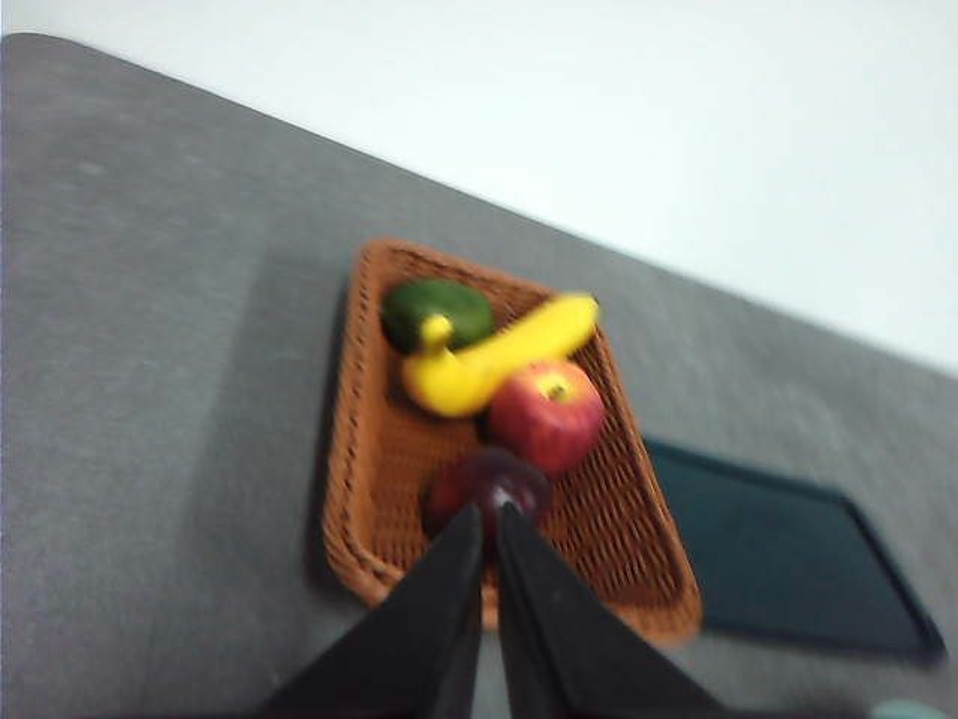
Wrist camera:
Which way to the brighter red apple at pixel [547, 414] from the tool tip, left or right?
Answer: right
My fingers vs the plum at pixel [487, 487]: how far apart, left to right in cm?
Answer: left by 0.3
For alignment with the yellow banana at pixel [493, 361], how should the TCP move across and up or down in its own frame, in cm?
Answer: right by 0.1, down by 8.4
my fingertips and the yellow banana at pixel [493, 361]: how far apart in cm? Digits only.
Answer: 31.9
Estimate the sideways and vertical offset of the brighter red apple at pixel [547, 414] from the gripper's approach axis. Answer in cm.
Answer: right by 3.2, down by 9.8
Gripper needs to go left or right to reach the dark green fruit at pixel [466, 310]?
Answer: left
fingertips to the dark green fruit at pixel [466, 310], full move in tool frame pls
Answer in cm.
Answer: left by 1.8, down by 5.9, forward by 34.1
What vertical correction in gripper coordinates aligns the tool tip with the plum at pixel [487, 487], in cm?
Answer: down by 10.9
